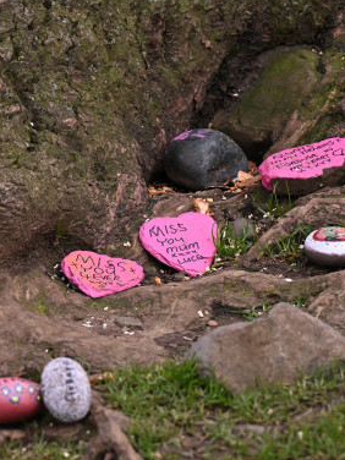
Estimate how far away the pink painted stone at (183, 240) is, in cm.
377.9
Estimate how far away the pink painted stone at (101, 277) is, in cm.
357.4
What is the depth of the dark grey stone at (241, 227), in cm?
386.3
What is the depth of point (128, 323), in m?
3.274
